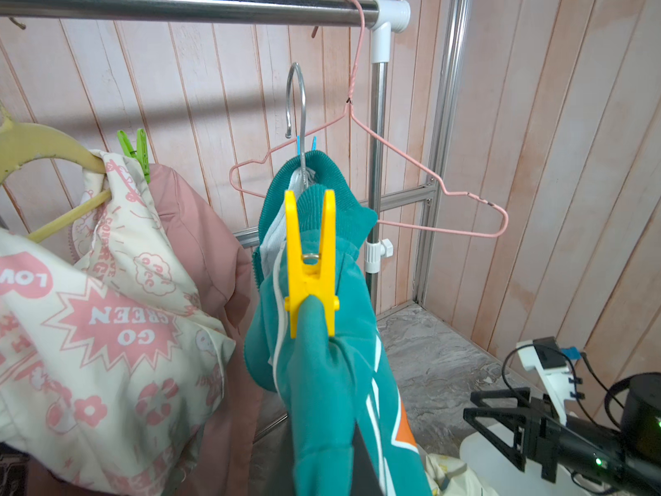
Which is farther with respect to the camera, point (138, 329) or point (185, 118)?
point (185, 118)

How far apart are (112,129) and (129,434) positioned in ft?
1.56

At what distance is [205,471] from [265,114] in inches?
21.87

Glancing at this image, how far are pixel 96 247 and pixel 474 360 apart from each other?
84.2cm

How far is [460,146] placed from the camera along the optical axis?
77.2cm

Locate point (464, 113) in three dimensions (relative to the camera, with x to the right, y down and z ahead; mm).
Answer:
(351, -330, 744)

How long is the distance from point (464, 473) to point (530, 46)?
75.9 centimetres

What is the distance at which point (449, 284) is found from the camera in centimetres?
90.9

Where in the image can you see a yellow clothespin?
[310,261]

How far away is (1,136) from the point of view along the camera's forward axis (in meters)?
0.18

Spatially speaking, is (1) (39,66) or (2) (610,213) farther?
(2) (610,213)

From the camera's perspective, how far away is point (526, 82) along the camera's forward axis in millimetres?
617

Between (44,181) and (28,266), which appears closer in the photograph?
(28,266)

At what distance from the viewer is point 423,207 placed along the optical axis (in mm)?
880

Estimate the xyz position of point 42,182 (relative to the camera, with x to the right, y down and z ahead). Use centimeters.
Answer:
(-45.3, -9.7, 42.9)

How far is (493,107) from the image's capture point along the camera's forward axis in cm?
68.2

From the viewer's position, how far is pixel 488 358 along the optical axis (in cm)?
76.5

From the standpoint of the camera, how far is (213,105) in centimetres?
51.6
